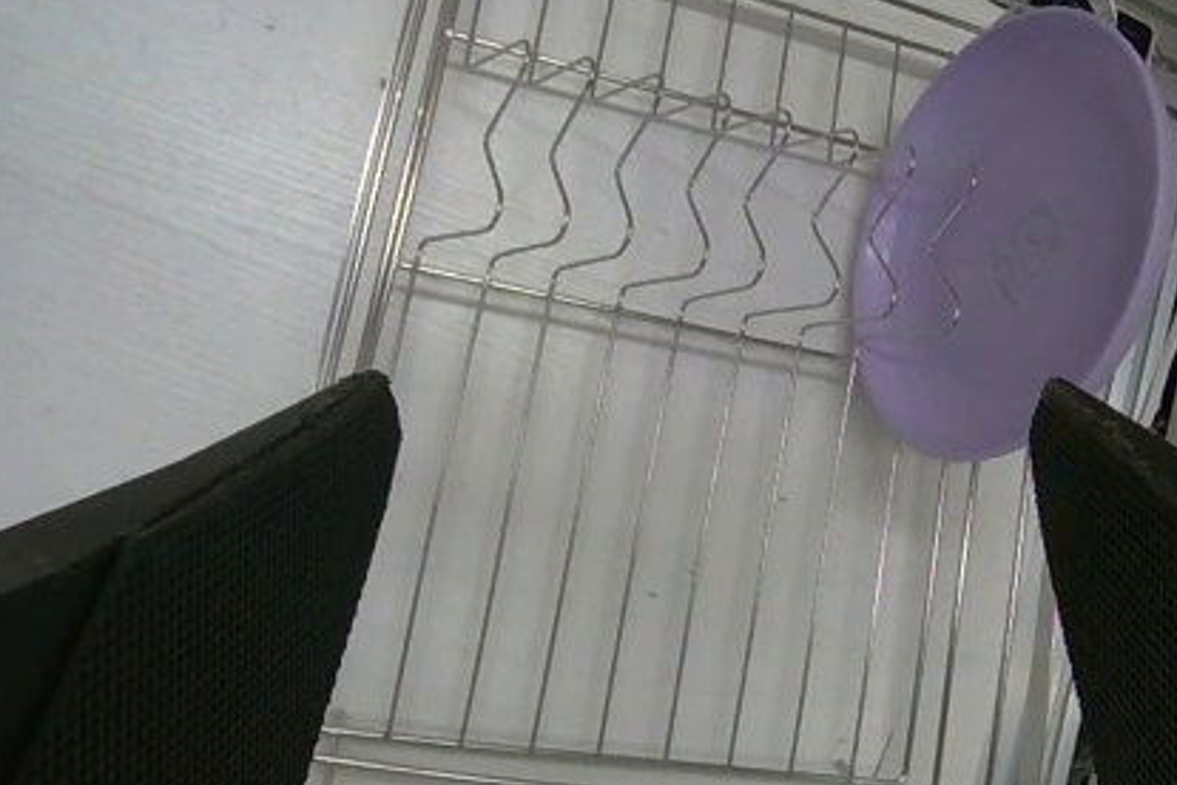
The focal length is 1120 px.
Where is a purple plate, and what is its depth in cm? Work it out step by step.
Position in the image: (1019, 260)
Edges: (969, 459), (1053, 9)
Size in the image = sqrt((1053 - 969)^2 + (459 - 9)^2) = 458 px
True size ≈ 19.4 cm
Depth = focal length * true size / size in the image = 1120 * 19.4 / 458 = 47.4 cm
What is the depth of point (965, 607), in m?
0.573
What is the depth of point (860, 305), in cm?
55.7
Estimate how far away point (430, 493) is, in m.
0.495
